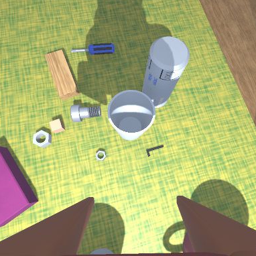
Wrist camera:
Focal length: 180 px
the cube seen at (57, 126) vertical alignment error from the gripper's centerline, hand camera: 4.3cm up
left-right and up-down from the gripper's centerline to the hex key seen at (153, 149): 3.4cm right, 0.1cm up
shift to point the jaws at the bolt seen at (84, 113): 8.9cm left, 6.6cm up
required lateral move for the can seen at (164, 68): right
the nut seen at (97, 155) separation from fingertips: 18.9cm
